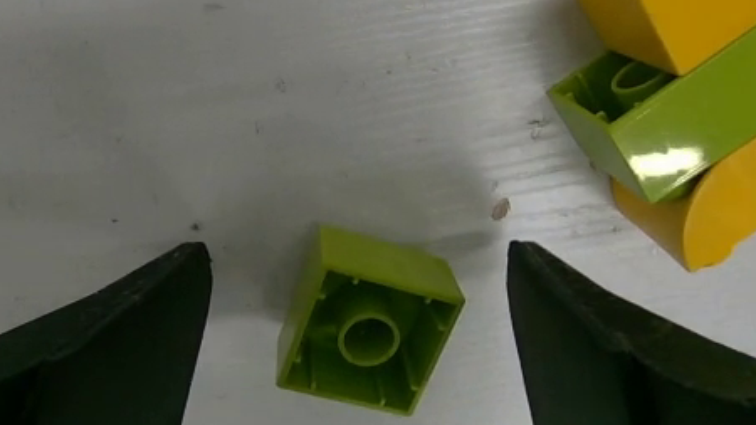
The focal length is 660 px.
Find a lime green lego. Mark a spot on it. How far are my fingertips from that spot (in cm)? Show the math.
Where the fingertips would meet: at (353, 256), depth ≈ 14.9 cm
Lime green lego: at (377, 304), depth ≈ 13.9 cm
Ahead = object depth - fingertip depth = 13.9 - 14.9 = -1.0 cm
Right of the fingertips ≈ 0.5 cm
Down from the fingertips ≈ 0.9 cm
Distance = √(ahead² + right² + down²) = √((-1.0)² + 0.5² + 0.9²) = 1.4 cm
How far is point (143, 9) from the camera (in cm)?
13.0
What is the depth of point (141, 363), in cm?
11.1
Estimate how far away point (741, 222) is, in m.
0.13
